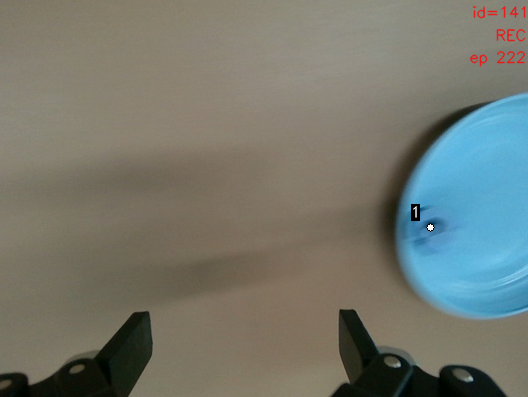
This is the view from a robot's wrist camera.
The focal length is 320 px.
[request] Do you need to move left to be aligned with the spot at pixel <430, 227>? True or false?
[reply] False
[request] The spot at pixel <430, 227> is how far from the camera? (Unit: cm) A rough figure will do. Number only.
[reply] 27
